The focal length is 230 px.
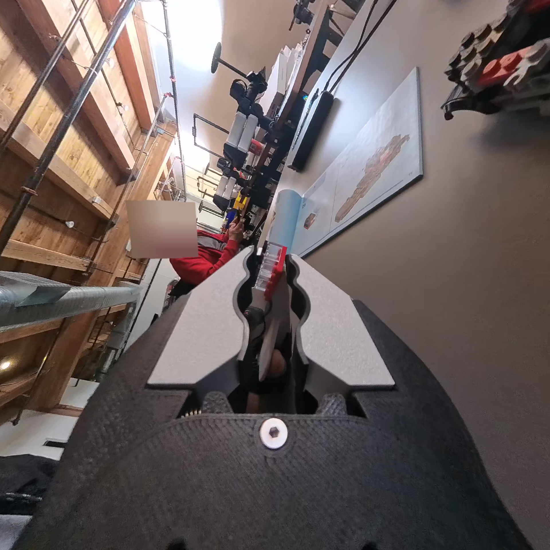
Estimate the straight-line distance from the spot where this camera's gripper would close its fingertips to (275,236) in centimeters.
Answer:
19.0

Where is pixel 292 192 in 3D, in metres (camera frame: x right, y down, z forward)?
(0.026, -0.128, 0.356)

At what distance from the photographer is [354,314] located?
0.290 ft

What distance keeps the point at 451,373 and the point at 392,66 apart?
300 mm

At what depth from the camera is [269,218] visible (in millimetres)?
566

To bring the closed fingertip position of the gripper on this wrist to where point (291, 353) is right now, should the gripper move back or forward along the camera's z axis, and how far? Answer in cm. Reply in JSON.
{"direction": "forward", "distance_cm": 6.0}

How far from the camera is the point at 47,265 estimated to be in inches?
155.88

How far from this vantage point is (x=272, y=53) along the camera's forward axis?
3.537 metres

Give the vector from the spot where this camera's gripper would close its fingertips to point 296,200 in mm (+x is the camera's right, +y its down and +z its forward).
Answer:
(34, -100, 203)

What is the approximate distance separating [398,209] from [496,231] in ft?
0.218

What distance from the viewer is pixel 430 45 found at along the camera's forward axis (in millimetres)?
190

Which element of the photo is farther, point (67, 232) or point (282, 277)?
point (67, 232)

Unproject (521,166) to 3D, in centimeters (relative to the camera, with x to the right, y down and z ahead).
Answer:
(10.6, -4.7, 9.9)

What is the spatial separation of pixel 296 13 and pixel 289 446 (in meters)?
3.333

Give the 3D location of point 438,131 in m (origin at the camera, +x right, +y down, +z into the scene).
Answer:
(0.106, -0.094, 0.150)

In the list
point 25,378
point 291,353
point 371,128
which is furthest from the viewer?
point 25,378

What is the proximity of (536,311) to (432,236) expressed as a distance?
59 mm

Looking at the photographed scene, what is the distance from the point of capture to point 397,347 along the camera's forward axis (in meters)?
0.076

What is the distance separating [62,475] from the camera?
0.153 ft

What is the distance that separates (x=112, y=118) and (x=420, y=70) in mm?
5248

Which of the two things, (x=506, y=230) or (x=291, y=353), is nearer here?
(x=506, y=230)

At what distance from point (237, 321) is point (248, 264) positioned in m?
0.044

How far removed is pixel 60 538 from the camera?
0.037 meters

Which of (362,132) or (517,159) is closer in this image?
(517,159)

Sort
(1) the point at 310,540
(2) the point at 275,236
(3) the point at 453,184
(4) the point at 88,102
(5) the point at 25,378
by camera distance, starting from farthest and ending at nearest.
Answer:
(5) the point at 25,378
(4) the point at 88,102
(2) the point at 275,236
(3) the point at 453,184
(1) the point at 310,540

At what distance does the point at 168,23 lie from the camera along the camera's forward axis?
349.9 centimetres

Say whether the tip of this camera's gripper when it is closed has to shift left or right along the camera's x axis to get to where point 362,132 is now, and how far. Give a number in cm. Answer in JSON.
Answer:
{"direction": "right", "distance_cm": 9.6}
